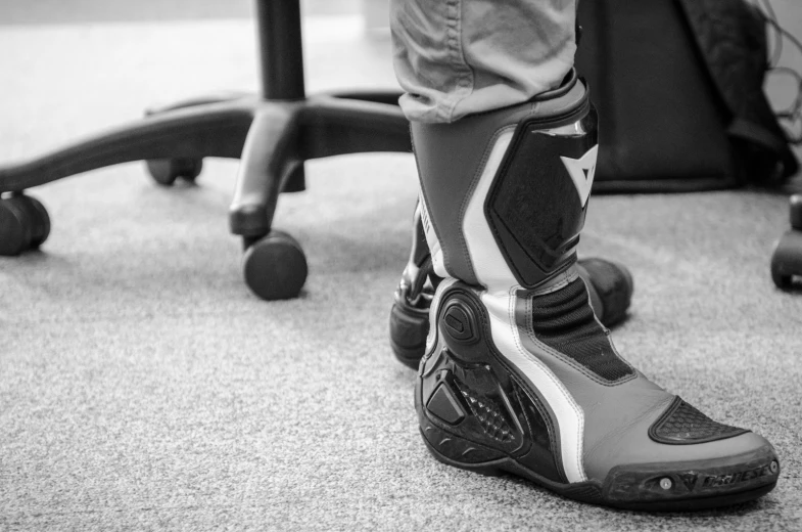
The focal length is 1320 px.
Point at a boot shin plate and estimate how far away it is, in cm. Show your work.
Pixel: (543, 194)
Edge pixels: (520, 282), (581, 106)
Span in the image = √((581 - 520)² + (282 - 106)²) = 186 px
Actual span ≈ 15.1 cm
Depth = focal length · actual span / span in the image = 1320 · 15.1 / 186 = 107.2 cm
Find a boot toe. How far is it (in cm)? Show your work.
Pixel: (698, 476)
Edge pixels: (604, 494), (777, 461)
Span in the image = √((777 - 604)² + (494 - 461)²) = 176 px
Actual span ≈ 13.8 cm
Depth = focal length · actual span / span in the image = 1320 · 13.8 / 176 = 103.5 cm
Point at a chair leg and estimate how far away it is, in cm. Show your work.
Pixel: (265, 167)
Edge pixels: (244, 235), (284, 102)
Span in the image = √((284 - 244)² + (235 - 102)²) = 139 px
Actual span ≈ 16.7 cm
Depth = focal length · actual span / span in the image = 1320 · 16.7 / 139 = 158.6 cm
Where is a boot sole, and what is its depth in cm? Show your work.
Pixel: (595, 487)
Edge pixels: (426, 447), (769, 490)
Span in the image = √((769 - 426)² + (490 - 447)²) = 346 px
Actual span ≈ 27.8 cm
Depth = focal length · actual span / span in the image = 1320 · 27.8 / 346 = 106.1 cm
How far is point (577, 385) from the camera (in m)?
1.088
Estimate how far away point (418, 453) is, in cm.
115.8
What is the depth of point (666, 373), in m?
1.300
